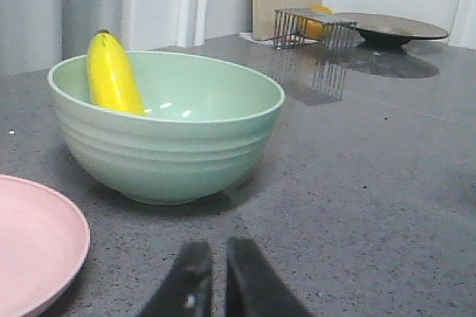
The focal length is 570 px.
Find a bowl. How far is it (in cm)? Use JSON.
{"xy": [200, 138], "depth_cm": 40.5}
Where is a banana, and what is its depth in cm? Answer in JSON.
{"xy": [112, 81], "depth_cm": 49.8}
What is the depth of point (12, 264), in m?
0.383
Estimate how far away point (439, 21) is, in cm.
132.3
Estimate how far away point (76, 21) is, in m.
0.846
